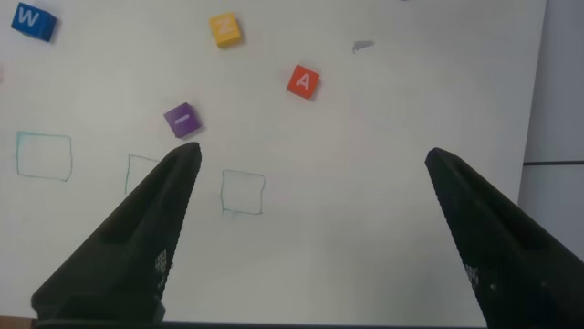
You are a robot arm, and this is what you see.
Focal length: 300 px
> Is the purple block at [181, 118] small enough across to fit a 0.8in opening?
no
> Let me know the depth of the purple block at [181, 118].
334mm
